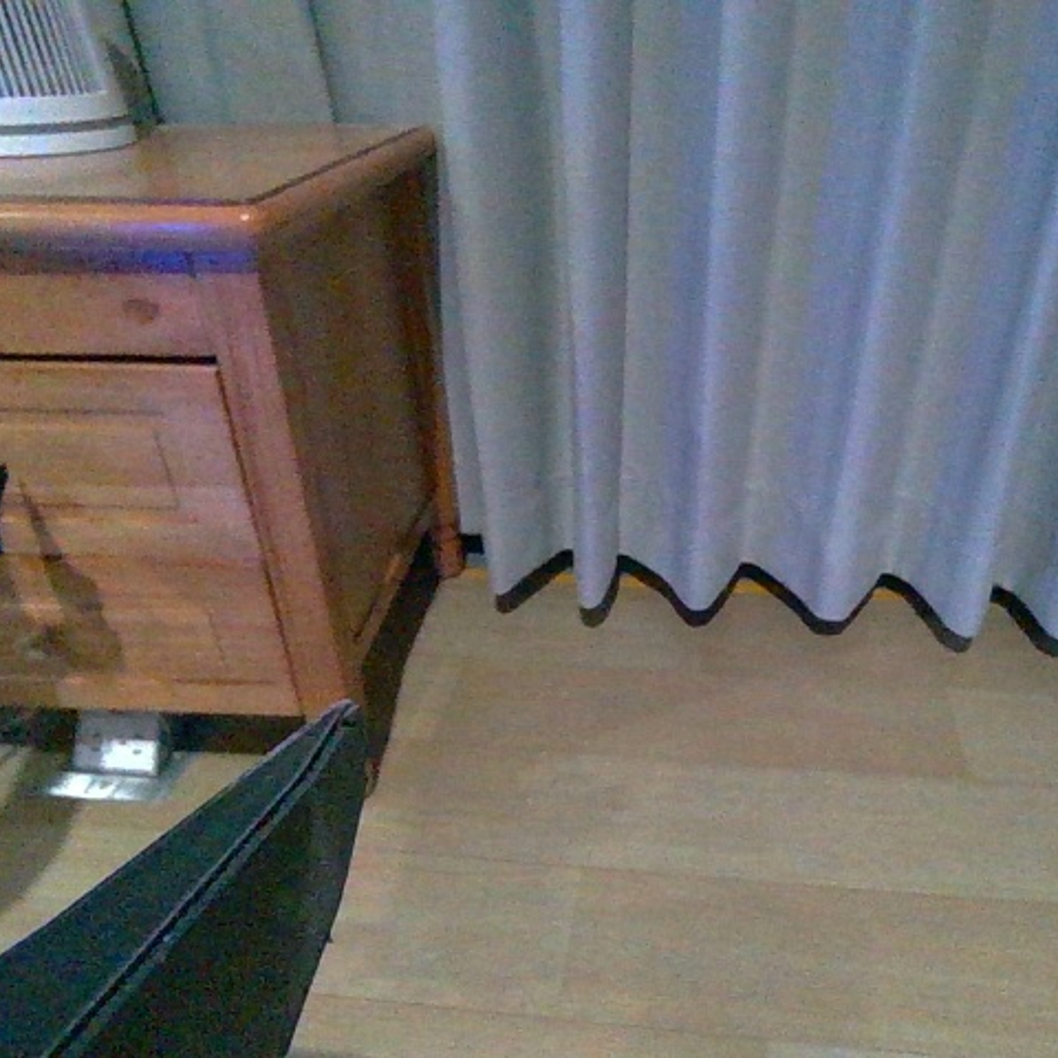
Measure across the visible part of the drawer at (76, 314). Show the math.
True size ≈ 4.8 cm
Edge pixels: (76, 354), (77, 275)
Size in the image = √((77 - 76)² + (354 - 275)²) = 79 px
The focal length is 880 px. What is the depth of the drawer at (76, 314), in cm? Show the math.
Depth = focal length · true size / size in the image = 880 · 4.8 / 79 = 53.5 cm
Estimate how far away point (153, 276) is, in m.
0.502
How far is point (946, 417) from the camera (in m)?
0.853
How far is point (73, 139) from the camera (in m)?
0.664
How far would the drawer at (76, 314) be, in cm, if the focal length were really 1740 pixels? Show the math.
Depth = focal length · true size / size in the image = 1740 · 4.8 / 79 = 105.7 cm
